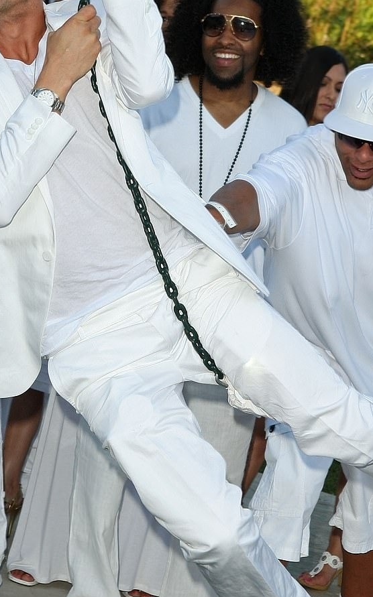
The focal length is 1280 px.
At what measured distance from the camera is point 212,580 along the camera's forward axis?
3.47 metres

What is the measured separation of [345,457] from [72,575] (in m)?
1.28

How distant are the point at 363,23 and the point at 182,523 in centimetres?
2496

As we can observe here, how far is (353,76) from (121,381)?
1.42 m

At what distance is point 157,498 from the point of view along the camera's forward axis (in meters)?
3.29

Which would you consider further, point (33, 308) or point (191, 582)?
point (191, 582)

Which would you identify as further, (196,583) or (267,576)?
(196,583)

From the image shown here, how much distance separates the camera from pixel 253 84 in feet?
16.8

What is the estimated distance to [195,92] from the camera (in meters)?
5.04

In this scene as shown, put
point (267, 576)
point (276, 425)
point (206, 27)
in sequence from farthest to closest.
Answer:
point (206, 27)
point (276, 425)
point (267, 576)

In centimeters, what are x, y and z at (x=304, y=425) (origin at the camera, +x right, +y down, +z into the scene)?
(32, 35, 351)

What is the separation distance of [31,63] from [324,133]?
1087 mm

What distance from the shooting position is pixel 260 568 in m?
3.39

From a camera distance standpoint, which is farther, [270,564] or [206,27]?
[206,27]

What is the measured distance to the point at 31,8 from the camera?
3.76 metres

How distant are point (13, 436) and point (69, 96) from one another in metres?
2.33

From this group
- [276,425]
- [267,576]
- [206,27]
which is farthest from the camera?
[206,27]

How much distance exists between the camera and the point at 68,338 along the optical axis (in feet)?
11.6

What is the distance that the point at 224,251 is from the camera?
3.53 meters

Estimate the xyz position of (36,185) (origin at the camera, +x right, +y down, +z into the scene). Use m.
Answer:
(-0.40, -0.30, 3.39)

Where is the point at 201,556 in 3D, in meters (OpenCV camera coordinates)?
(0.04, 0.68, 3.33)

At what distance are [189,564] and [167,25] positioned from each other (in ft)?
7.71

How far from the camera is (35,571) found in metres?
4.79
